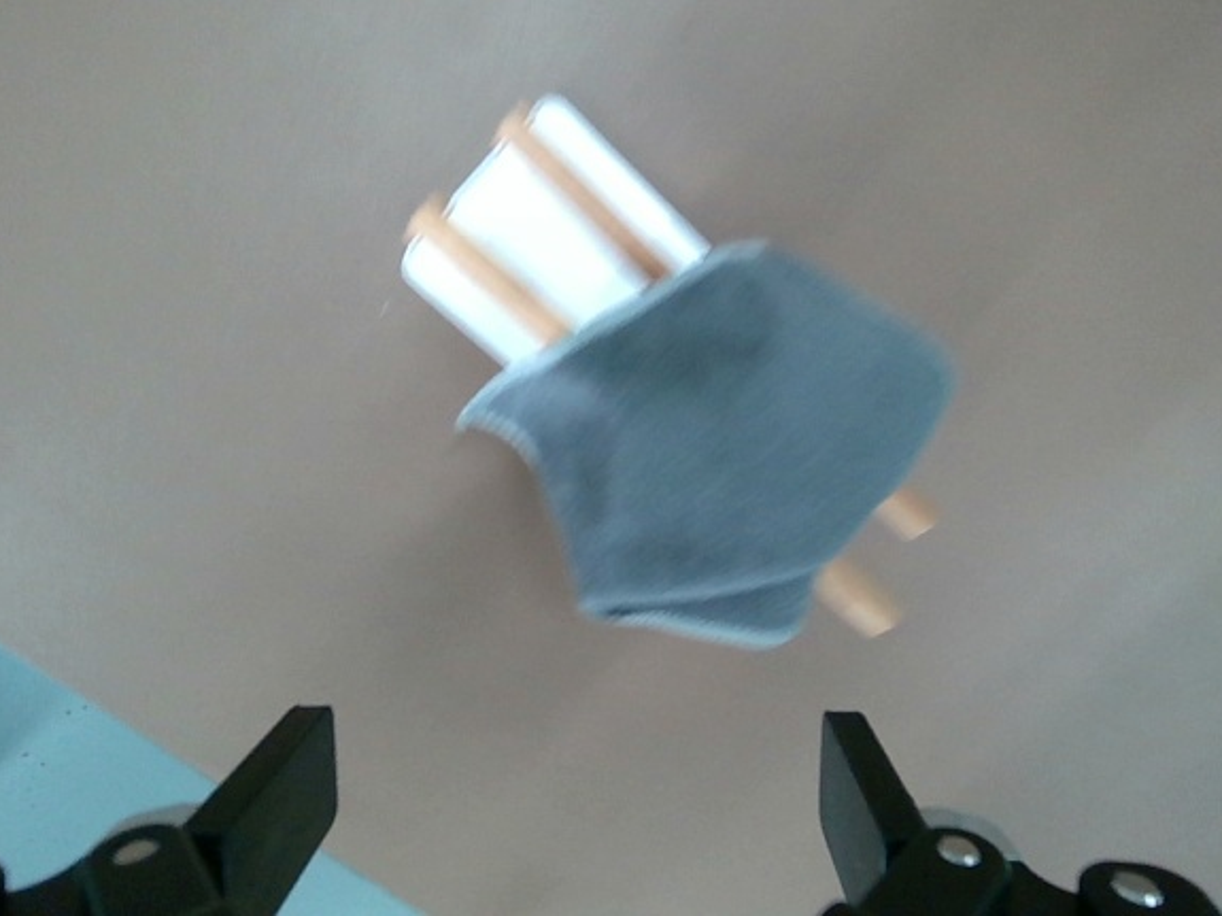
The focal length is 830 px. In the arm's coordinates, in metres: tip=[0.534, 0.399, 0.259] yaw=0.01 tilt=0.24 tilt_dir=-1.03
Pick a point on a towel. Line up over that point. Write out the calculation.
Towel: pixel (725, 449)
Going straight down, the gripper lands at: (558, 474)
Offset right in the image ~ 0.059 m
Offset up in the image ~ 0.010 m
Image right, in the arm's axes = (cos(yaw), sin(yaw)) = (cos(0.01), sin(0.01)) = (1.000, 0.010)
Image up, in the arm's axes = (-sin(yaw), cos(yaw)) = (-0.010, 1.000)
Move = offset right * image right + offset up * image up = 0.059 * (1.000, 0.010) + 0.010 * (-0.010, 1.000) = (0.059, 0.011) m
Goal = tip + move = (0.534, 0.399) + (0.059, 0.011) = (0.593, 0.410) m
Distance to move = sqrt(0.059**2 + 0.011**2) = 0.060 m
Lined up before moving (within 0.02 m)? 0.060 >= 0.02, so no
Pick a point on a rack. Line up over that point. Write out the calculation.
Rack: pixel (536, 247)
Going straight down, the gripper lands at: (558, 474)
Offset right in the image ~ -0.002 m
Offset up in the image ~ 0.071 m
Image right, in the arm's axes = (cos(yaw), sin(yaw)) = (cos(0.01), sin(0.01)) = (1.000, 0.010)
Image up, in the arm's axes = (-sin(yaw), cos(yaw)) = (-0.010, 1.000)
Move = offset right * image right + offset up * image up = -0.002 * (1.000, 0.010) + 0.071 * (-0.010, 1.000) = (-0.003, 0.071) m
Goal = tip + move = (0.534, 0.399) + (-0.003, 0.071) = (0.531, 0.470) m
Distance to move = sqrt((-0.003)**2 + 0.071**2) = 0.071 m
Lined up before moving (within 0.02 m)? 0.071 >= 0.02, so no
